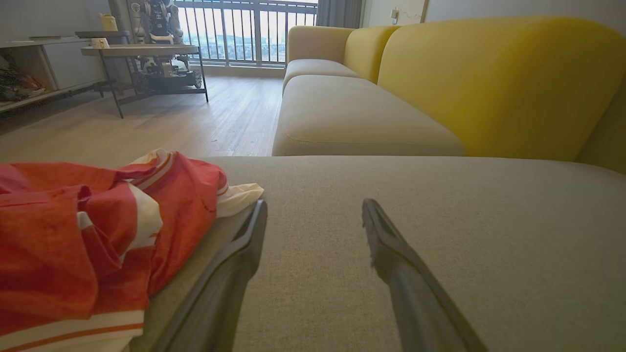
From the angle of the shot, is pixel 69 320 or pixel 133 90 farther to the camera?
pixel 133 90

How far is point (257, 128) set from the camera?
5.464 feet

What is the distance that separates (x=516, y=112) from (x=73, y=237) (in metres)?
0.864

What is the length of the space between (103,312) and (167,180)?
140 mm

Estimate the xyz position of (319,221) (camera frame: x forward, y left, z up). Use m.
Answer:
(0.290, -0.006, -0.043)

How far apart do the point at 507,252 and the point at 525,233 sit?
5.3cm

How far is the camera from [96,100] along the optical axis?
2067 mm

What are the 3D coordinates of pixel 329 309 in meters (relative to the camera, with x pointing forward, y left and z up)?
(0.203, -0.013, -0.105)

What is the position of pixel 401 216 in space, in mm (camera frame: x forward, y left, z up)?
(303, -110, -38)

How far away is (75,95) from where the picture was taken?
7.168 feet

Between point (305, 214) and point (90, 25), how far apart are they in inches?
140.04

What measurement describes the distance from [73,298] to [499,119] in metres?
0.868

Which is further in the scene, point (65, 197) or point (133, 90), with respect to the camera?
point (133, 90)

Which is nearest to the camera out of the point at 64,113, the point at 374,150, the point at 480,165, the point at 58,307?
the point at 58,307

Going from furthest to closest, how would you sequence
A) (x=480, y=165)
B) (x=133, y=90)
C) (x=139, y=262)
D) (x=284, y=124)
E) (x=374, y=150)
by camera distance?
(x=133, y=90)
(x=284, y=124)
(x=374, y=150)
(x=480, y=165)
(x=139, y=262)

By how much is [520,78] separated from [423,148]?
287 millimetres

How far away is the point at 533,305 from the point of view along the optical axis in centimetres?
21.0

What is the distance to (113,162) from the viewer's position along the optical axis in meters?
1.160

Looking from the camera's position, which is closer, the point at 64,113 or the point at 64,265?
the point at 64,265

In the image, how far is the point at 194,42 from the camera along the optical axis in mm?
3444

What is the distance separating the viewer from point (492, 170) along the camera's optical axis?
0.432 metres

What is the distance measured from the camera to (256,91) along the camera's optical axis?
2682mm

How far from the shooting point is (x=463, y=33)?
0.803m
